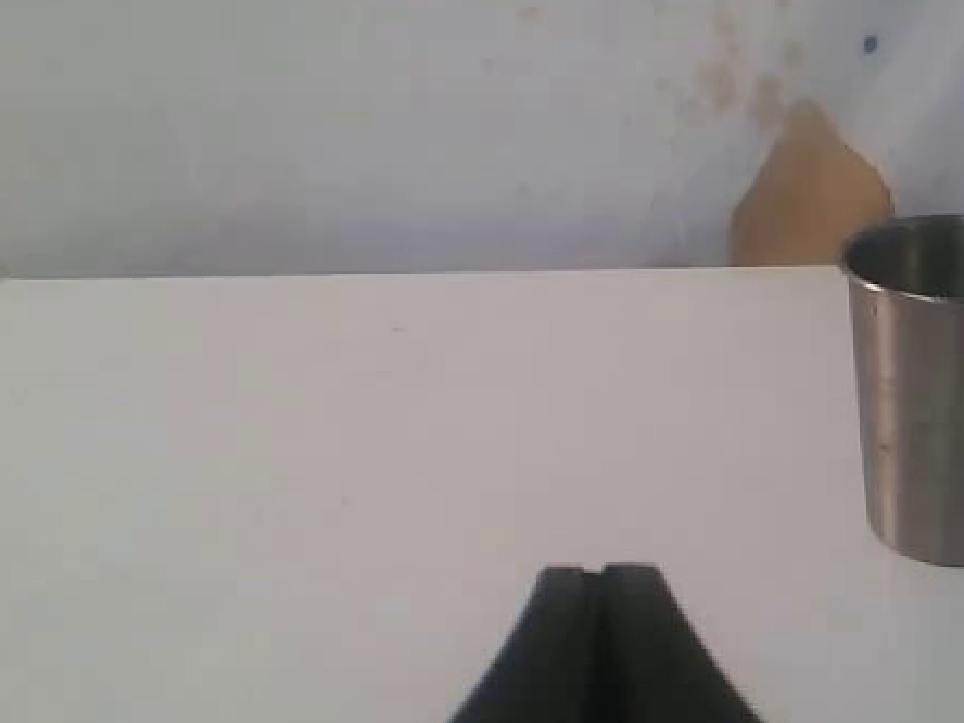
Operator: Work out how far the gripper fingertips are from the steel tumbler.
Robot: approx. 300 mm
